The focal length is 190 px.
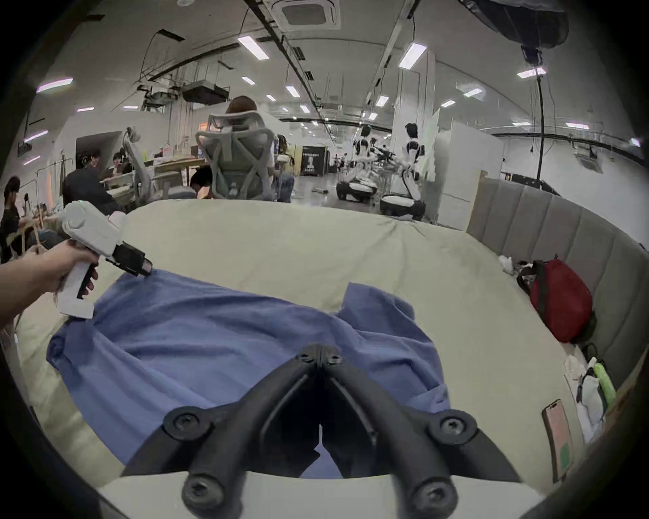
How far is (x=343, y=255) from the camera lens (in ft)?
1.562

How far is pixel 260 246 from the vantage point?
47.7 centimetres

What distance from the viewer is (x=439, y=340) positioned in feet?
0.836

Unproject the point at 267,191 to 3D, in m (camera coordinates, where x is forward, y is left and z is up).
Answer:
(1.315, 0.420, 0.499)

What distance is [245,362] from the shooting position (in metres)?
0.193

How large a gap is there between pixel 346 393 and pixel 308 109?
8.383 meters

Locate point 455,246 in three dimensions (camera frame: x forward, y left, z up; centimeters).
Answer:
(65.2, -52.3, 5.2)

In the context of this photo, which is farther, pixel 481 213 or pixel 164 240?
pixel 481 213

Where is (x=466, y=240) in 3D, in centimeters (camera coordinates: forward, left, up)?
(75.5, -67.9, 9.2)

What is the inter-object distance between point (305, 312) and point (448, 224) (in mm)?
3189

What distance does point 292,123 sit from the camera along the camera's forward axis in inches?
245.48

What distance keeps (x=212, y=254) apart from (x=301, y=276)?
0.231 m

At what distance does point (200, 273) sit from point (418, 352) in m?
0.402

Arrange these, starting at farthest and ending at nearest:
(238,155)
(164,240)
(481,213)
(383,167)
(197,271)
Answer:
(383,167) → (238,155) → (481,213) → (164,240) → (197,271)

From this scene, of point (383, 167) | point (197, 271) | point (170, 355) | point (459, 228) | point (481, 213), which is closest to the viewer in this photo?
point (170, 355)

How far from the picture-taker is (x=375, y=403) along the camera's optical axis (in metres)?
0.057

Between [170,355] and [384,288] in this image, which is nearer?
[170,355]

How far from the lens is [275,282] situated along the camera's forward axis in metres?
0.349

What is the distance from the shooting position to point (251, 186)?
1.208 metres

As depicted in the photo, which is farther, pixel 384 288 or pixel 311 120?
pixel 311 120

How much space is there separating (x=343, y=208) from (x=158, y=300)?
2998 millimetres

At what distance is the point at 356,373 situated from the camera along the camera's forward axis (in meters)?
0.076

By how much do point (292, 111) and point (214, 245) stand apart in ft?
26.435
